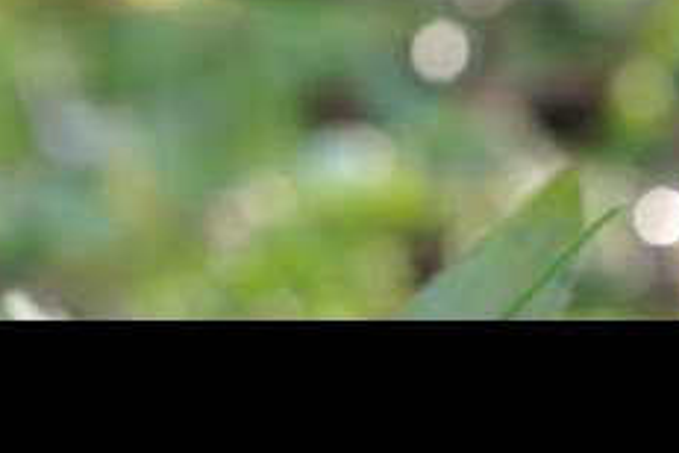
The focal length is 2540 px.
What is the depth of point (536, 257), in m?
0.26
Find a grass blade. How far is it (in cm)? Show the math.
Pixel: (512, 263)
Edge pixels: (404, 319), (583, 204)
Size in pixels = sqrt((583 - 404)**2 + (319 - 204)**2) = 213 px
Physical size ~ 2.2 cm
Distance = focal length * physical size / size in pixels = 2540 * 2.2 / 213 = 26.2 cm
